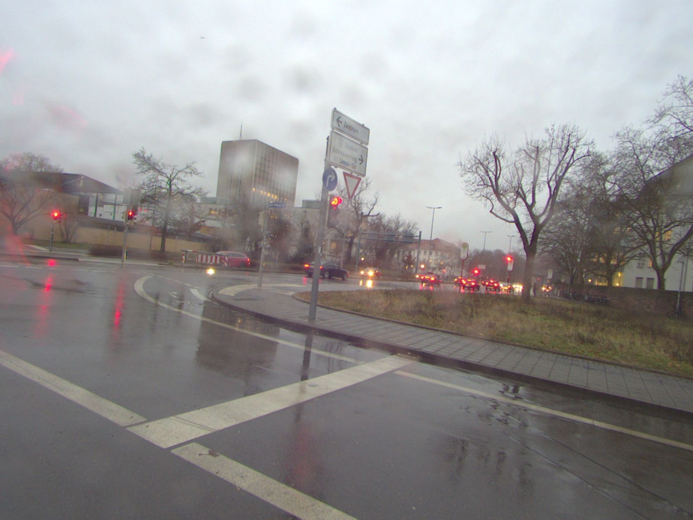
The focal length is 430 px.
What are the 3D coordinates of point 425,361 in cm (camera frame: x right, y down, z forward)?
(154, 192, 844)

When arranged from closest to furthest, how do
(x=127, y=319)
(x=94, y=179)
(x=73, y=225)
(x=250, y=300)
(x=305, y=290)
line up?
(x=127, y=319) < (x=250, y=300) < (x=305, y=290) < (x=73, y=225) < (x=94, y=179)

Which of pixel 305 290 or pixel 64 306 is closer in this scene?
pixel 64 306

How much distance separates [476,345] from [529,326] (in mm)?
3363

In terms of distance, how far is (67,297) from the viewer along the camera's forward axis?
10055 mm

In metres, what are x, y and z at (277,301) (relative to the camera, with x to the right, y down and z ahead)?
(-2.29, 1.32, 14.11)

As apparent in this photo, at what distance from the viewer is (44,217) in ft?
162

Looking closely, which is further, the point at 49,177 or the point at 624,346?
the point at 49,177

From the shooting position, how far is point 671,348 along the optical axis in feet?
35.8

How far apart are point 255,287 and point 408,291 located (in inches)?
295

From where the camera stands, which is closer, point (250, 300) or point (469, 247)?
point (250, 300)

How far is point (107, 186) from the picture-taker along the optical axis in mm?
71578

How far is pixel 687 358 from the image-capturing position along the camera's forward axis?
1033cm

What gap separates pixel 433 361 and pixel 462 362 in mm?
542

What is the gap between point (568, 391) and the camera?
732cm

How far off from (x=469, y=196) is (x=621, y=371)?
18.5 m

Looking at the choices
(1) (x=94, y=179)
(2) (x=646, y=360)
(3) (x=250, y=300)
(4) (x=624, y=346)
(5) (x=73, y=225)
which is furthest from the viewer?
(1) (x=94, y=179)

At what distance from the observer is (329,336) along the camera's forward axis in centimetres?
973

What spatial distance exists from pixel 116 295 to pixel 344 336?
6606 mm

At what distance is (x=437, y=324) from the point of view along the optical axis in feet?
39.7

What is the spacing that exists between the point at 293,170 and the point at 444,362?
19.5ft

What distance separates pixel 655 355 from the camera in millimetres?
10503

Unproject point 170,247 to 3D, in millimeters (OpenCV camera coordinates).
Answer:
(-27550, -1851, 65717)
